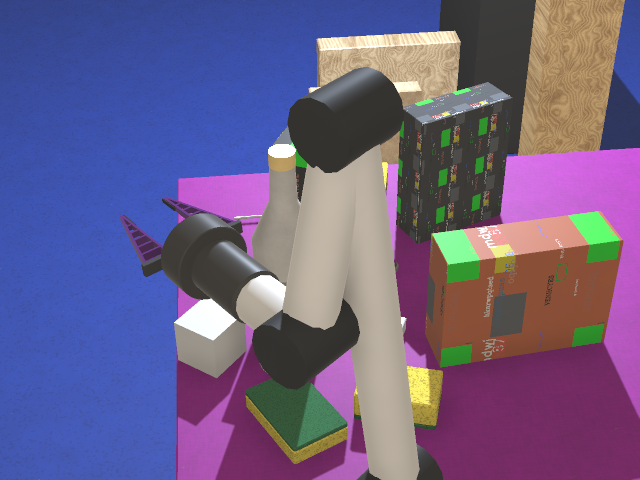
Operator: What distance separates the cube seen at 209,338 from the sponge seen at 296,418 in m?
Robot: 0.15 meters
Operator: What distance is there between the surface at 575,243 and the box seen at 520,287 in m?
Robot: 0.08 meters
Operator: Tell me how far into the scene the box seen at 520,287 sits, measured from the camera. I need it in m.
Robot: 1.23 meters
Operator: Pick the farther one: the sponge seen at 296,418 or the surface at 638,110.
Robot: the surface at 638,110
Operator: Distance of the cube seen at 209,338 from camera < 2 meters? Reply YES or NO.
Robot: YES
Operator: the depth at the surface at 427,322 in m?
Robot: 1.31 meters
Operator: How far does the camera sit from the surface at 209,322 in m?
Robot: 1.26 meters
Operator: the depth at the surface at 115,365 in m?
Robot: 2.62 meters
